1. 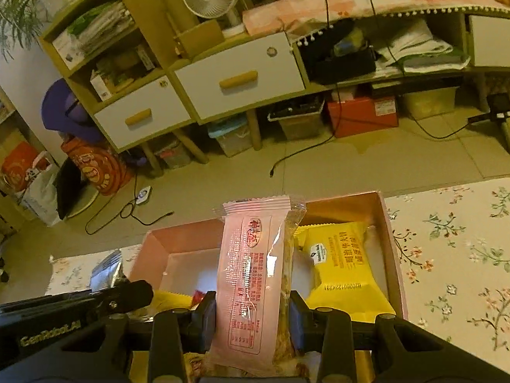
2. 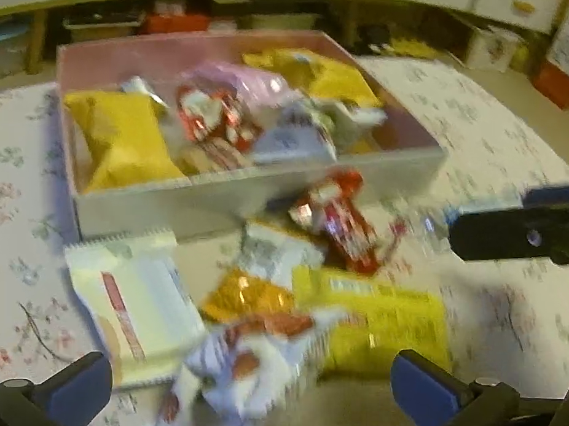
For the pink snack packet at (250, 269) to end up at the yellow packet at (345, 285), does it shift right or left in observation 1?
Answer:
Right.
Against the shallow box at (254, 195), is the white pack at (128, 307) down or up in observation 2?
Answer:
Down.
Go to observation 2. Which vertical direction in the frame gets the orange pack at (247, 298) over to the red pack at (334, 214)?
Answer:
Up.
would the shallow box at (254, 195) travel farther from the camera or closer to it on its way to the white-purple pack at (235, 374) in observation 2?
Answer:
Closer.
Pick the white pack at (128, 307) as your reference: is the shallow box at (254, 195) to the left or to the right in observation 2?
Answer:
Right.
